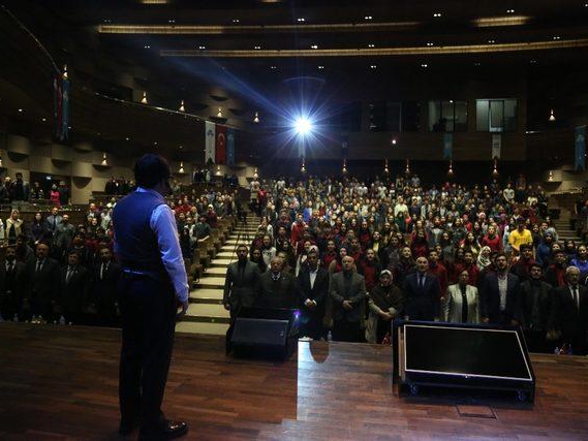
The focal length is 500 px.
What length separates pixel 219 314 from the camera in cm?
747

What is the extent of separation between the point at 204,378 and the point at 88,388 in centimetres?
68

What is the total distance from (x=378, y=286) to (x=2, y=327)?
3523 millimetres

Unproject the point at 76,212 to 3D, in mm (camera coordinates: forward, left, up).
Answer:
(11549, 4938, 188)

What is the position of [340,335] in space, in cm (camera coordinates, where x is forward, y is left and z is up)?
(524, -48, -119)

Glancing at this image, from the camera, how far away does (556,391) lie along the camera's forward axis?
3101 mm

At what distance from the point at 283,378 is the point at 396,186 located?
1543 cm

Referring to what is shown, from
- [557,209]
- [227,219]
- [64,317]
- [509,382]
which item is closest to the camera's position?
[509,382]

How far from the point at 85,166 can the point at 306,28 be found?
9.22m

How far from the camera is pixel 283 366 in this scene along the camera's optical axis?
11.5 ft

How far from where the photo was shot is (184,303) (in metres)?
2.29

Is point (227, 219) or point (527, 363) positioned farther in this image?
point (227, 219)

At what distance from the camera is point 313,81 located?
21992 millimetres

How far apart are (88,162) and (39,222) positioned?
33.7ft

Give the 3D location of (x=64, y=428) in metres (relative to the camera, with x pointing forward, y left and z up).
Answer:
(2.46, 1.11, -1.01)

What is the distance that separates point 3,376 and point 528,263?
5692 millimetres

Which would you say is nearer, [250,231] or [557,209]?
[250,231]

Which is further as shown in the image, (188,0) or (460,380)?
(188,0)

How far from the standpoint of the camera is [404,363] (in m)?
3.04

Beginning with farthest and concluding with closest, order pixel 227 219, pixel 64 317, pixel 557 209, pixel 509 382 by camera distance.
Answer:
pixel 557 209
pixel 227 219
pixel 64 317
pixel 509 382

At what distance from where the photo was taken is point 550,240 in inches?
325

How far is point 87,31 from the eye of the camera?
17.0m

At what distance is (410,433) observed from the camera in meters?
2.47
